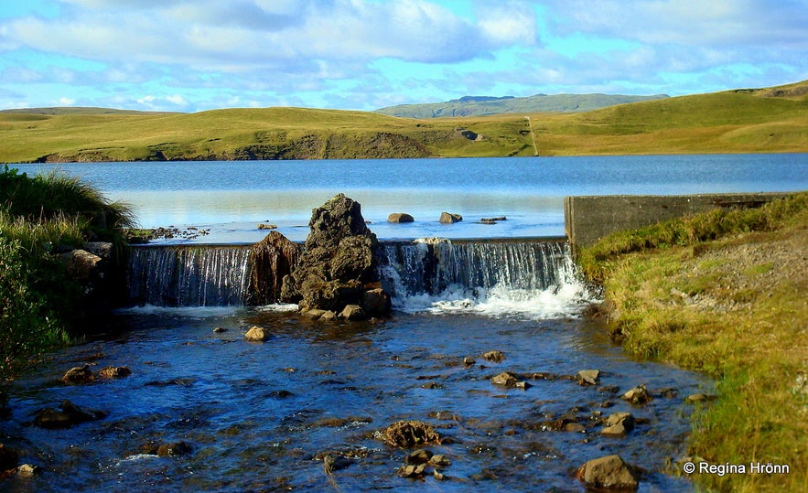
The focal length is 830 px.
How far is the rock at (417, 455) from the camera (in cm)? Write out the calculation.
Opposite edges: (405, 459), (432, 453)
Actual span ≈ 36.7 cm
Apparent span = sqrt((432 - 405)^2 + (459 - 453)^2) = 28 px
Distance from the camera = focal length * actual span / apparent span = 830 * 36.7 / 28 = 1087.9 cm
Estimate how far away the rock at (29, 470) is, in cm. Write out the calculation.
Opposite edges: (15, 470), (40, 470)
Actual span ≈ 32.5 cm
Apparent span = 40 - 15 = 25 px
Distance from the camera = focal length * actual span / apparent span = 830 * 32.5 / 25 = 1079.0 cm
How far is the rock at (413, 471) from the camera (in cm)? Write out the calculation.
Opposite edges: (397, 472), (425, 470)
Actual span ≈ 35.5 cm
Apparent span = sqrt((425 - 397)^2 + (472 - 470)^2) = 28 px
Distance from the camera = focal length * actual span / apparent span = 830 * 35.5 / 28 = 1052.3 cm
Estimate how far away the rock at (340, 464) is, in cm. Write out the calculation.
Opposite edges: (324, 467), (352, 459)
Actual span ≈ 38.1 cm
Apparent span = sqrt((352 - 324)^2 + (467 - 459)^2) = 29 px
Distance from the camera = focal length * actual span / apparent span = 830 * 38.1 / 29 = 1090.4 cm
